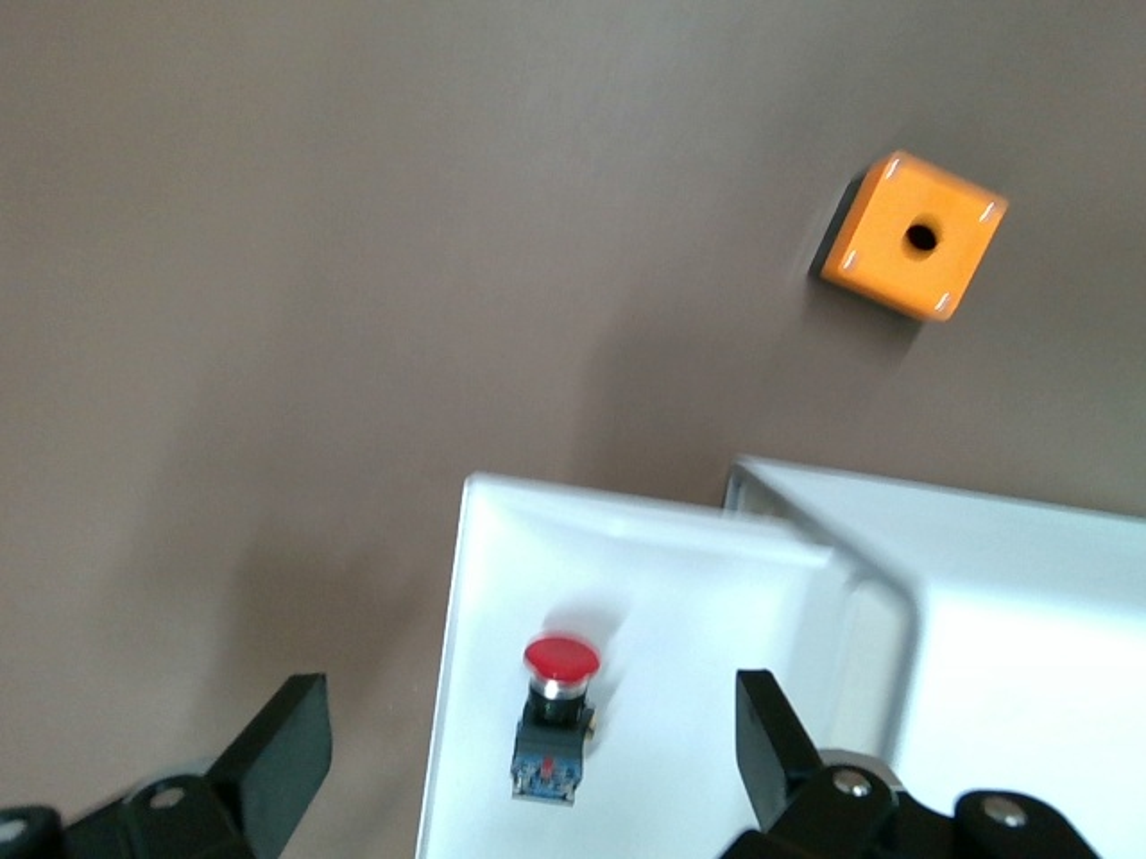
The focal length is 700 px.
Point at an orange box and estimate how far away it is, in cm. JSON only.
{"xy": [917, 231], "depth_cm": 42.3}
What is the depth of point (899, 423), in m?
0.495
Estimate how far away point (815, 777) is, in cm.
10.7
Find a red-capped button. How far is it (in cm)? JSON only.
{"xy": [555, 657], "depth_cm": 34.2}
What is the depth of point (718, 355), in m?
0.489
